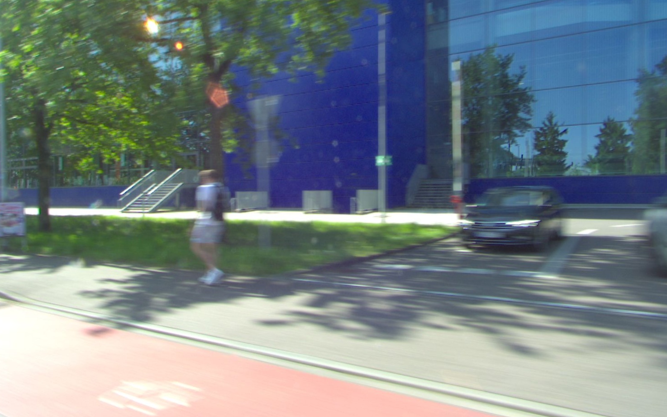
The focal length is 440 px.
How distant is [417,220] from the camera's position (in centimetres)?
1936

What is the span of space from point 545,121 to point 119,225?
982 inches

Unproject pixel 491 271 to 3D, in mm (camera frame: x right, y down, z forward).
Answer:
(2772, 1078, 8135)

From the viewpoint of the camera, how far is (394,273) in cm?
818

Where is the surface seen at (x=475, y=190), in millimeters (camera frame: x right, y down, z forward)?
(9284, -1168, 29971)

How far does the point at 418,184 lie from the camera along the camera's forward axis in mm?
29422

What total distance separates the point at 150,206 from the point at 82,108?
430 inches

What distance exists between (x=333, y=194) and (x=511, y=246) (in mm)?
17233

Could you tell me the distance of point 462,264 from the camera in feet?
30.3

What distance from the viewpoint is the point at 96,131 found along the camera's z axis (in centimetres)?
2135

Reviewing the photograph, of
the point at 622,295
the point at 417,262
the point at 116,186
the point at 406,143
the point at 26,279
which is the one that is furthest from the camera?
the point at 116,186

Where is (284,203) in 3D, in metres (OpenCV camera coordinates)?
(-3.21, -0.33, 28.56)

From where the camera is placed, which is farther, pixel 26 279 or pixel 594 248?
pixel 594 248

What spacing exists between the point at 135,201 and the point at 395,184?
17.8 m

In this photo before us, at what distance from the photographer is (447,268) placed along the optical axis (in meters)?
8.58

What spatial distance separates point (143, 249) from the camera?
31.7 ft

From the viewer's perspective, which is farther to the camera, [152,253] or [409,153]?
[409,153]

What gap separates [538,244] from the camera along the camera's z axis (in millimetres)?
10352

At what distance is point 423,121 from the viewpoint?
30778 millimetres

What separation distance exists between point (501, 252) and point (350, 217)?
1114 centimetres

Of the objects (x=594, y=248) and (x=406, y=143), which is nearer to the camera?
(x=594, y=248)

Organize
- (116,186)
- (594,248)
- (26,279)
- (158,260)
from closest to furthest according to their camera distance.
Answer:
1. (26,279)
2. (158,260)
3. (594,248)
4. (116,186)

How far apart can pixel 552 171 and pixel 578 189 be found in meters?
1.71
